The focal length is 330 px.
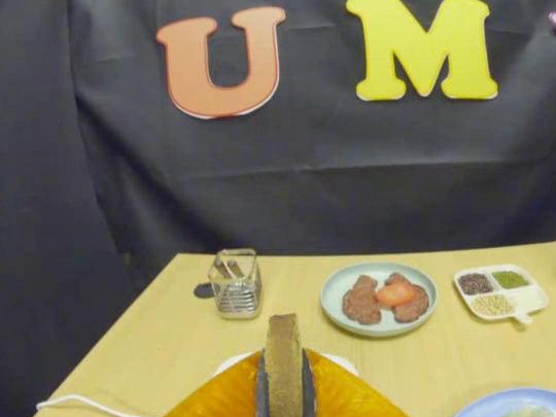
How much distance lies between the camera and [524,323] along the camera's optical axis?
1.306 feet

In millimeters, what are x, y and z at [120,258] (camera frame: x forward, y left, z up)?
(898, 468, -171)

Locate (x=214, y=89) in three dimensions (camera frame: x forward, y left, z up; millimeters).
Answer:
(726, 152, 322)

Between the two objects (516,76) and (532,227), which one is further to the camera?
(532,227)

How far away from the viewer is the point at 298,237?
32.37 inches

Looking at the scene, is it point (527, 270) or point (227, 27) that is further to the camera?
point (227, 27)

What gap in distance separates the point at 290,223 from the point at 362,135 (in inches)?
11.75

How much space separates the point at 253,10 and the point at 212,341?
79.9cm

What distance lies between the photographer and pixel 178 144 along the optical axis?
0.778 m

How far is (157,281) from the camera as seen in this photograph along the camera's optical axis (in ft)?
2.266

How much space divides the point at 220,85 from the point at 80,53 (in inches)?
17.24

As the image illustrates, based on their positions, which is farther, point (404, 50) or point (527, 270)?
point (404, 50)

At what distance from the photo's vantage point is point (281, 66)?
694mm

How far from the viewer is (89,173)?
2.613 feet

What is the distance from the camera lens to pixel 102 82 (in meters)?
0.722

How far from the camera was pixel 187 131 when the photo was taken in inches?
30.21

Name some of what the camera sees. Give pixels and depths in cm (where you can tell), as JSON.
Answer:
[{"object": "clear holder", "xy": [235, 282]}, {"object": "orange toaster", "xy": [356, 407], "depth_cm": 8.3}, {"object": "wooden table", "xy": [144, 353], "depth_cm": 45.9}]

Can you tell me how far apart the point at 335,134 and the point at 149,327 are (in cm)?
60.2
